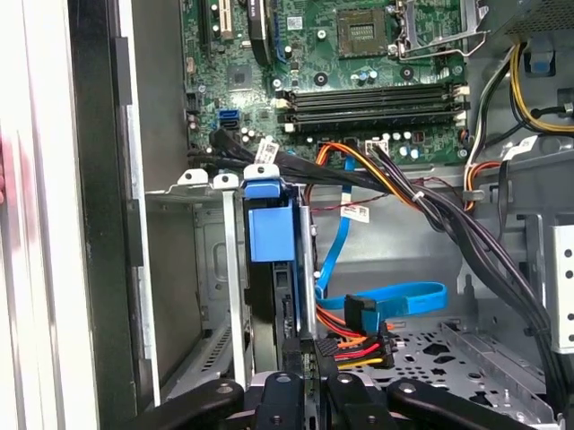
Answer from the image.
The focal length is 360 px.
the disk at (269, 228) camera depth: 6.9 inches
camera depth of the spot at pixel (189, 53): 12.4 inches
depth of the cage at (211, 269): 13.1 inches
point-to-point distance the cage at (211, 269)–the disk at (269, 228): 6.8 inches
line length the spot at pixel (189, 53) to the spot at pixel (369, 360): 11.4 inches
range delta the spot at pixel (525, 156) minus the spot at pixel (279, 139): -3.4 inches
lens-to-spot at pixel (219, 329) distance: 12.3 inches
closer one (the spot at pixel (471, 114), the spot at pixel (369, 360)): the spot at pixel (369, 360)
